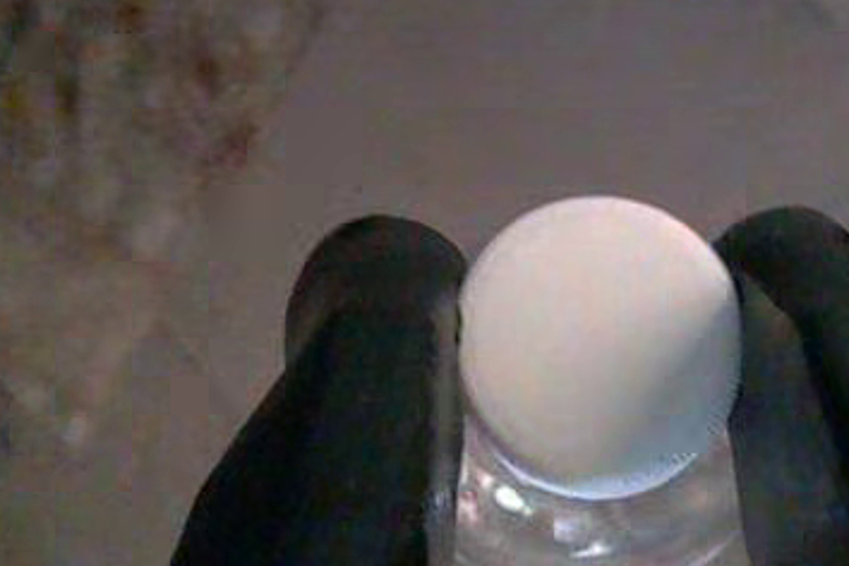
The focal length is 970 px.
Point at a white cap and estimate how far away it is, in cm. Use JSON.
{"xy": [598, 305], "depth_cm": 8.7}
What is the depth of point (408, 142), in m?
0.68
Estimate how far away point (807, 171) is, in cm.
62.6
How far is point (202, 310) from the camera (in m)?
0.71
